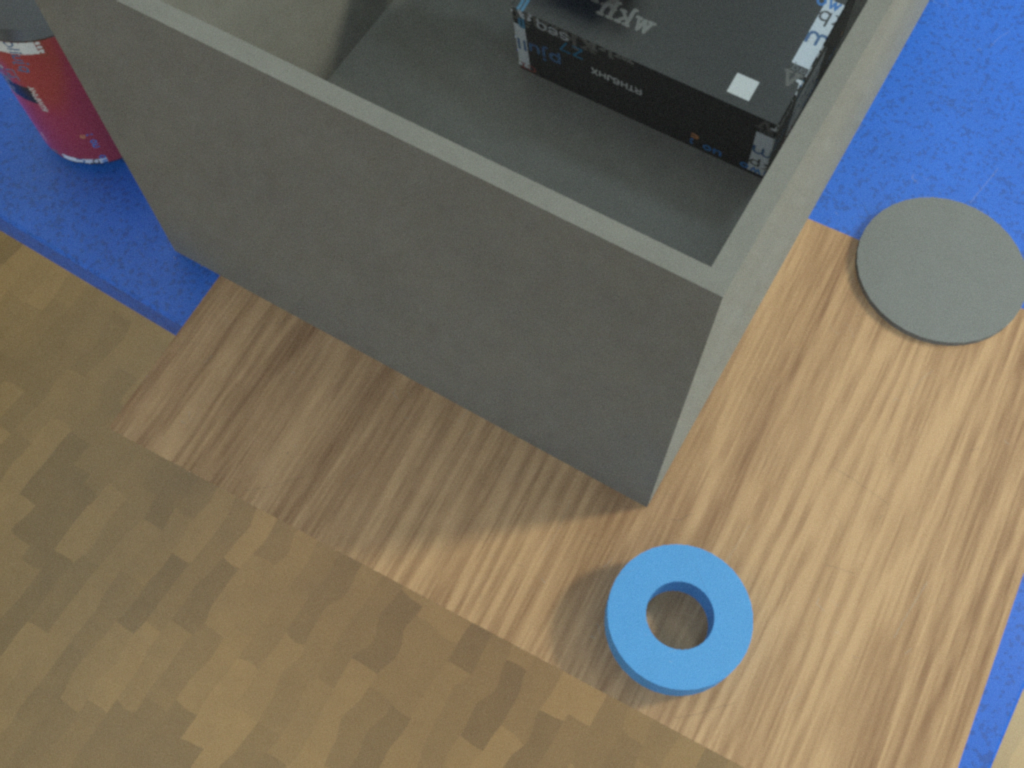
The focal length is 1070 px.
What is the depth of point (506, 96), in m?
0.644
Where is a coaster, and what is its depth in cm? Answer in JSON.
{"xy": [940, 271], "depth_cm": 59.1}
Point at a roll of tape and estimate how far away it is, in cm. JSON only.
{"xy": [711, 595], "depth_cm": 50.3}
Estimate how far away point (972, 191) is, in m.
0.618
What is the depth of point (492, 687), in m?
1.403
